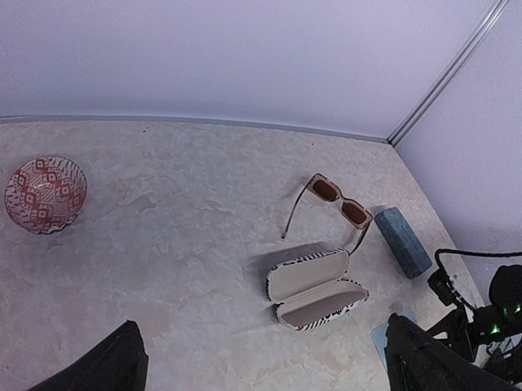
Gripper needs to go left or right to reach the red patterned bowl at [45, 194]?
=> Confirmed: left.
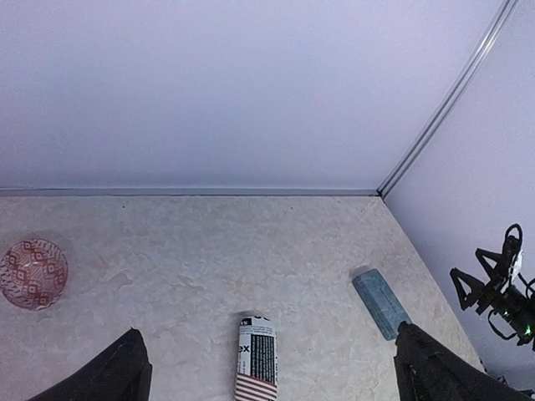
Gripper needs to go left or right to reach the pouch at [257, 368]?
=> Confirmed: left.
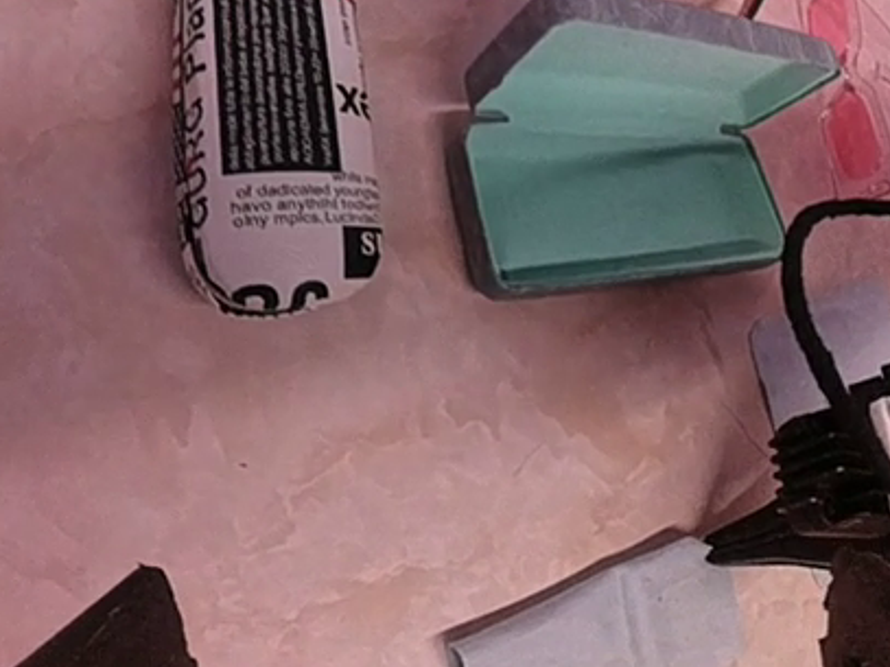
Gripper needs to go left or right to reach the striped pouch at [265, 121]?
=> Confirmed: left.
